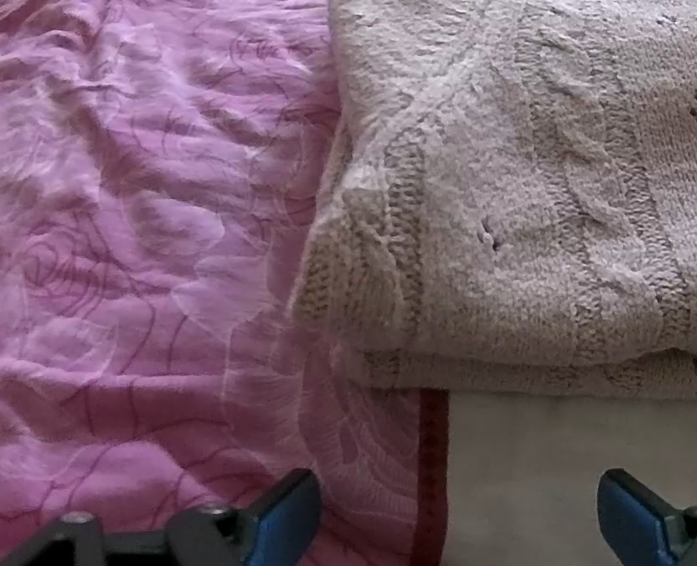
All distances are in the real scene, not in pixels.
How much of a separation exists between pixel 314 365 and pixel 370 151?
67 millimetres

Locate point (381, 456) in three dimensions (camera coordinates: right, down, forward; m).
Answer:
(0.009, 0.050, 0.174)

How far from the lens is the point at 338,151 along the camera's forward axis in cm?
17.8

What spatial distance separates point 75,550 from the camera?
8.3 centimetres

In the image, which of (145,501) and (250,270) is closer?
(145,501)

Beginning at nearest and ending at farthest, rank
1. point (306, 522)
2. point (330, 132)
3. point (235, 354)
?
point (306, 522) → point (235, 354) → point (330, 132)

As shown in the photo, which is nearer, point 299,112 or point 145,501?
point 145,501

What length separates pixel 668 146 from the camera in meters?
0.173

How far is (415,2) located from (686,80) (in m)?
0.097

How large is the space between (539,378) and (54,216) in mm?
188

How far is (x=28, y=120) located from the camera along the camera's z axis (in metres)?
0.271

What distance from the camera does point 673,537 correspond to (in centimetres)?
8.4

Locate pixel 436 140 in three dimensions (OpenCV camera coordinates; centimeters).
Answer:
(2.1, -3.6, 15.1)

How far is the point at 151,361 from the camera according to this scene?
186mm

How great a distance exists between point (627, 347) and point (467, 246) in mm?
49

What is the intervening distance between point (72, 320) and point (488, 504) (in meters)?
0.146

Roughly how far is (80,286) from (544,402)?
0.522 feet

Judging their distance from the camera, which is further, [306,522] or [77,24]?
[77,24]

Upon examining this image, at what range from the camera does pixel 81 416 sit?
0.580 ft

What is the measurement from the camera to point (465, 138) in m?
0.162

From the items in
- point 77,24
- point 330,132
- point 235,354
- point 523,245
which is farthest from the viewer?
point 77,24

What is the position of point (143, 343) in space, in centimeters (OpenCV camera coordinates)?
(-6.5, 1.8, 19.0)

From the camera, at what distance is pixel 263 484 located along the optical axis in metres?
0.169
